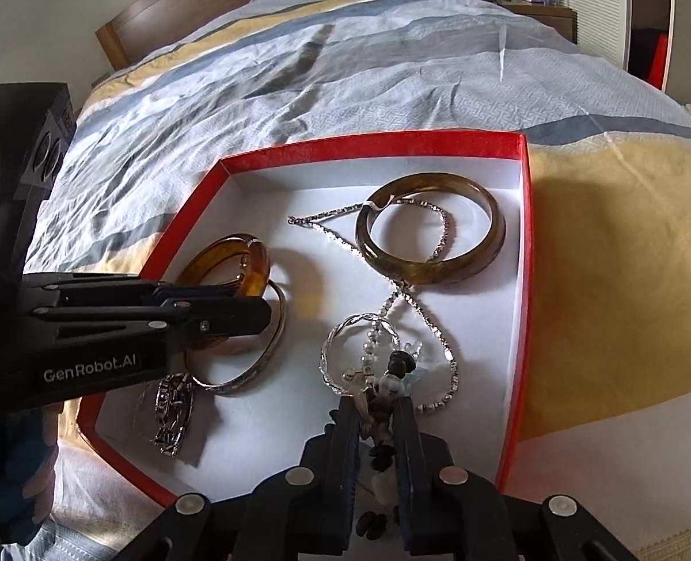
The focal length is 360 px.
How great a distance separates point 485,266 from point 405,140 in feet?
0.28

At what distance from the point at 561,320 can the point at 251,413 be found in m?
0.14

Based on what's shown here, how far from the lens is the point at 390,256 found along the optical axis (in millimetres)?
168

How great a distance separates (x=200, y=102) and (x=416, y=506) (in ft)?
2.03

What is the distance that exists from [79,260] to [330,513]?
1.277ft

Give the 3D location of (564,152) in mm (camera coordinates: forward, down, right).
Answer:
(185, -86, 136)

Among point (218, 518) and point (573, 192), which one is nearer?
point (218, 518)

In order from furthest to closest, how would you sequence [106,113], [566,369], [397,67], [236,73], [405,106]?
1. [106,113]
2. [236,73]
3. [397,67]
4. [405,106]
5. [566,369]

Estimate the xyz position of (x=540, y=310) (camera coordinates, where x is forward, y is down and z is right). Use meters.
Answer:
(0.133, 0.011, 0.082)

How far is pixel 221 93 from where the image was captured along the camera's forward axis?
0.48 metres

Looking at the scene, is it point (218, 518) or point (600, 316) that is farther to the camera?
point (600, 316)

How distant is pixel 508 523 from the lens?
0.05 meters

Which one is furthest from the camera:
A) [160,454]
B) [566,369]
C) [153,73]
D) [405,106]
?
[153,73]

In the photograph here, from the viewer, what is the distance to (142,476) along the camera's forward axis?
12.4cm

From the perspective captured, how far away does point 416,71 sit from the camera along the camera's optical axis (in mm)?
316

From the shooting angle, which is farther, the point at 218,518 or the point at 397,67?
the point at 397,67

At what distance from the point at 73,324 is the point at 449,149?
18.9 centimetres

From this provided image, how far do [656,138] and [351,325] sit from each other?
0.841 feet

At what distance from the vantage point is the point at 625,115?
0.19 m

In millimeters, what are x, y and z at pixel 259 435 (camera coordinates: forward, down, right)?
(145, 68, -40)

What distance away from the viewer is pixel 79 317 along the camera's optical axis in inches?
4.00

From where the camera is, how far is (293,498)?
0.213ft

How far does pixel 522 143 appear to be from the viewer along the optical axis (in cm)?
15.2
